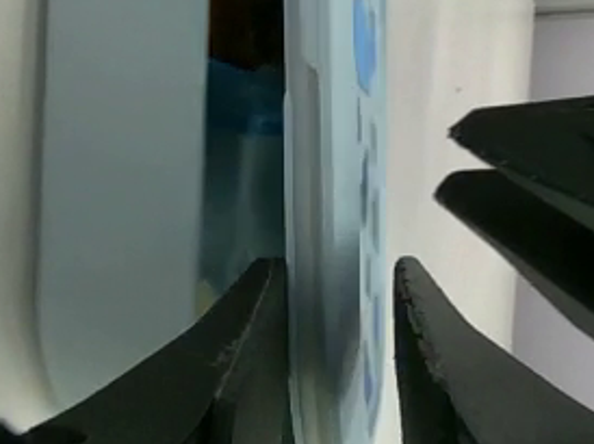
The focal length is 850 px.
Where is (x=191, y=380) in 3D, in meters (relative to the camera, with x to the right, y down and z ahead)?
(-0.011, 0.017, 0.093)

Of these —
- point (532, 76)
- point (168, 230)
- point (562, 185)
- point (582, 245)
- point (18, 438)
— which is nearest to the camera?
point (18, 438)

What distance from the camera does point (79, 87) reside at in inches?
6.66

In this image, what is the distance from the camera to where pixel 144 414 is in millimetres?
82

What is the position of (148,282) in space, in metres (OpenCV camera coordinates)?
(-0.028, 0.011, 0.162)

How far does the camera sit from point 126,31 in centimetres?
16.3

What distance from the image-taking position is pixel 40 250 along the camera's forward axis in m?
0.180

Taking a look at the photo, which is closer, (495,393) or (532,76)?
(495,393)

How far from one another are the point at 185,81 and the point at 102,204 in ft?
0.099

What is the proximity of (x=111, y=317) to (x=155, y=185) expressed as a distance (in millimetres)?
28

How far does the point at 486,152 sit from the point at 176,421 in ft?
0.594

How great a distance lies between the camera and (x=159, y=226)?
0.160m

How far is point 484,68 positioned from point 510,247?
0.299 m

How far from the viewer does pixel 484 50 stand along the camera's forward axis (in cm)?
55.2

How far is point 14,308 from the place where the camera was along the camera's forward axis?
175 mm

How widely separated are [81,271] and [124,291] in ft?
0.037

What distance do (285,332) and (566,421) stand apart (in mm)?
67

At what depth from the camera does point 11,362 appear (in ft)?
0.574

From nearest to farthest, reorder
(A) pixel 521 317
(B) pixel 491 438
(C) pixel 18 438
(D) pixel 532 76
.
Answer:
(C) pixel 18 438 → (B) pixel 491 438 → (A) pixel 521 317 → (D) pixel 532 76

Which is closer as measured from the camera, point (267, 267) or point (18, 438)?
point (18, 438)

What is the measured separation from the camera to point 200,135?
156mm

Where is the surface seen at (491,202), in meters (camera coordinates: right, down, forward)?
(0.066, -0.007, 0.286)
